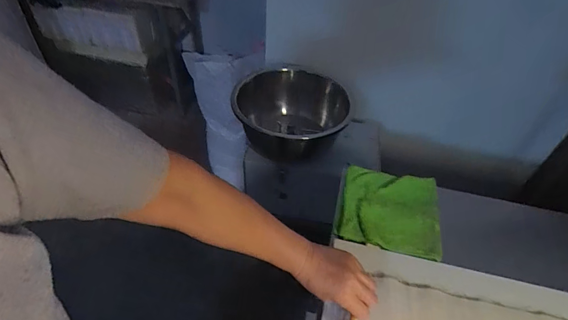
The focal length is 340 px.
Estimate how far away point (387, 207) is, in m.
0.691
